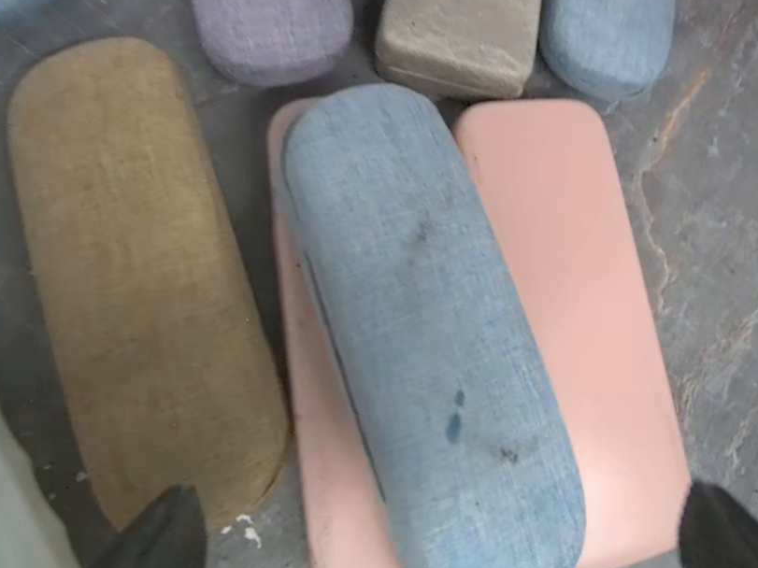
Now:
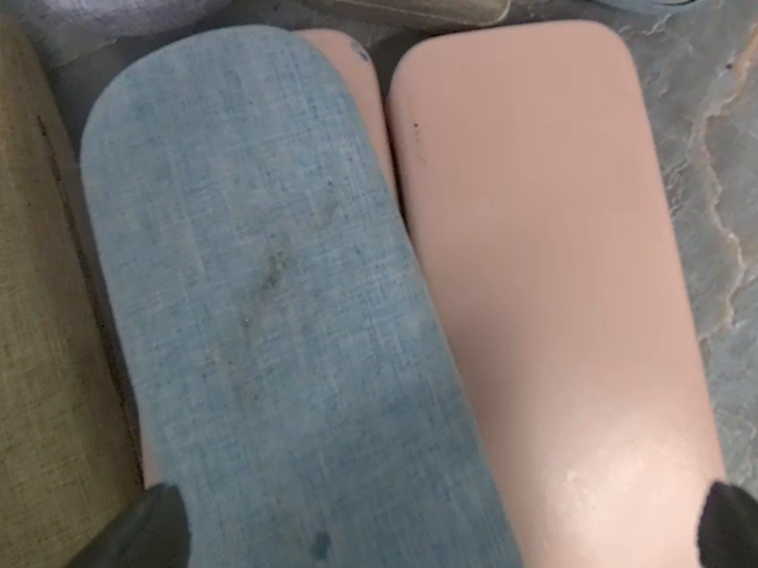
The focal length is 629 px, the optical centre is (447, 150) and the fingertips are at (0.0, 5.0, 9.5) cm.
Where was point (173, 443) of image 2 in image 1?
[368, 333]
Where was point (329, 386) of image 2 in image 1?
[456, 305]
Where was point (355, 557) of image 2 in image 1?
[478, 407]
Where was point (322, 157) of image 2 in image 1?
[443, 167]
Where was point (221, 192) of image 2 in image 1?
[389, 182]
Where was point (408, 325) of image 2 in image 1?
[497, 273]
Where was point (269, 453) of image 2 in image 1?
[427, 340]
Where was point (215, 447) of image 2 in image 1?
[396, 335]
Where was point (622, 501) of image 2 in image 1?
[609, 410]
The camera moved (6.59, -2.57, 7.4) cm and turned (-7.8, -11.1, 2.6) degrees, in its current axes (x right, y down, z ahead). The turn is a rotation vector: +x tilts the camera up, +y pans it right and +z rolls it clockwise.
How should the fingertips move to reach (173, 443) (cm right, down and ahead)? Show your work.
Match in image 1: (368, 333)
Lens distortion: small
Without the rotation = (368, 333) rotated by (7.8, 11.1, -2.6) degrees = (497, 243)
Shift in x = 497 − 173 = 324 px
Pixels from centre = 497 − 447 = 50 px
Depth = (focal length × move right − pixels from centre × move ahead) / shift = (629 × 6.59 − 50 × 7.4) / 324 = (4145.11 − 370) / 324 = 3775.11 / 324 = 11.7 cm
Right of the camera ≈ -5.1 cm
Down from the camera ≈ 5.1 cm
From the fingertips = (right, down, depth) − fingertips = (-5.1, 5.1, 11.7) − (0.0, 5.0, 9.5) = (-5.1, 0.1, 2.2) cm
If I closed now, would that point be between the fingertips? no
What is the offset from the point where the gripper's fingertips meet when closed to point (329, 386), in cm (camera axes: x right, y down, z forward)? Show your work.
Match in image 1: (456, 305)
Lens distortion: small
Without the rotation = (456, 305) rotated by (7.8, 11.1, -2.6) degrees = (583, 215)
Shift in x = 583 − 329 = 254 px
Pixels from centre = 583 − 447 = 136 px
Depth = (focal length × move right − pixels from centre × move ahead) / shift = (629 × 6.59 − 136 × 7.4) / 254 = (4145.11 − 1006.4) / 254 = 3138.71 / 254 = 12.4 cm
Right of the camera ≈ -2.3 cm
Down from the camera ≈ 4.4 cm
From the fingertips = (right, down, depth) − fingertips = (-2.3, 4.4, 12.4) − (0.0, 5.0, 9.5) = (-2.3, -0.6, 2.9) cm
If I closed now, would that point be between the fingertips? no
